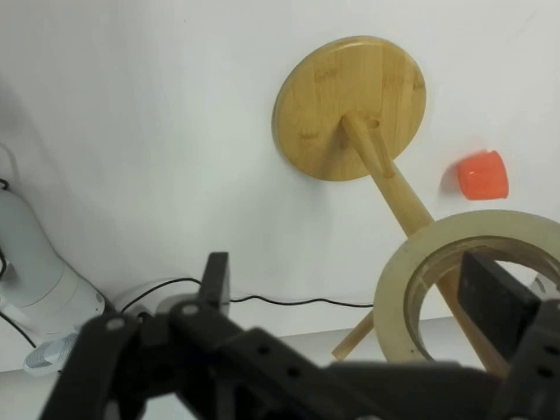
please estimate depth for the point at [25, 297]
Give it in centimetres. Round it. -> 48 cm
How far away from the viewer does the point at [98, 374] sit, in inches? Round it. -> 3 in
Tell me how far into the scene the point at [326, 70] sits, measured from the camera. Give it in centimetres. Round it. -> 42 cm
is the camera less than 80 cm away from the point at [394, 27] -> yes
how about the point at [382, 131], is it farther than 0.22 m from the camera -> yes
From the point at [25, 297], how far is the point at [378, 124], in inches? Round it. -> 17 in
